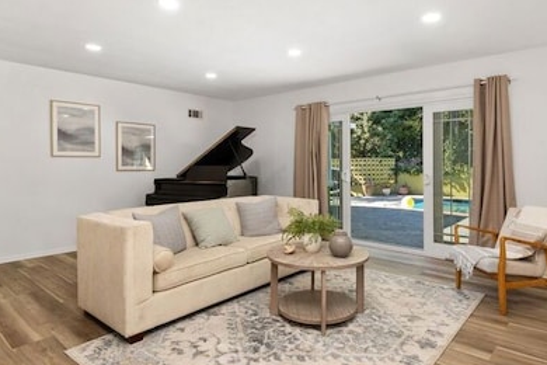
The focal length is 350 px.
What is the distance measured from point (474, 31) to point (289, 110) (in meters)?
3.32

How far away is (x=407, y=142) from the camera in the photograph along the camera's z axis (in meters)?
6.78

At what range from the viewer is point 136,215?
10.2 feet

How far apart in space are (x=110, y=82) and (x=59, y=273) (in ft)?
8.89

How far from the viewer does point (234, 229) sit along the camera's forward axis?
12.7 ft

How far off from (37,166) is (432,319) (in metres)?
4.86

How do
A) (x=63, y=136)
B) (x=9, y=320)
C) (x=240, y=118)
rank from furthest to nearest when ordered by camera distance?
(x=240, y=118) → (x=63, y=136) → (x=9, y=320)

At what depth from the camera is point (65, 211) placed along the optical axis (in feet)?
16.5

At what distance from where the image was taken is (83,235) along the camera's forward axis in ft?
9.65

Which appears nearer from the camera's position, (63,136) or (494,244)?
(494,244)

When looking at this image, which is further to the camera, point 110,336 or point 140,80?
point 140,80

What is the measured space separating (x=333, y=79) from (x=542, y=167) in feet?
9.33

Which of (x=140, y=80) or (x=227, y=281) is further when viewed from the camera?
(x=140, y=80)

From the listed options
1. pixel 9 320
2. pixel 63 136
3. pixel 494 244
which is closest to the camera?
pixel 9 320

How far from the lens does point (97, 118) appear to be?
5.22 m

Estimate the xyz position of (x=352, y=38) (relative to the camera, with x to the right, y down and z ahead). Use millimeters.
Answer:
(805, -1444, 3382)

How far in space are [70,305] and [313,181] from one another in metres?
3.44

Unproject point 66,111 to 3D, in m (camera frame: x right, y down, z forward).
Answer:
(-2.75, -0.98, 4.94)

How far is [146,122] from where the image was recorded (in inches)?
227

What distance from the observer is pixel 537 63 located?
352cm

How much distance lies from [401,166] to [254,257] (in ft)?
16.5

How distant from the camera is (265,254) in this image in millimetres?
3475

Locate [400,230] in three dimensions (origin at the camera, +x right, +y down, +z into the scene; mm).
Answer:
(2206, 809, 5966)
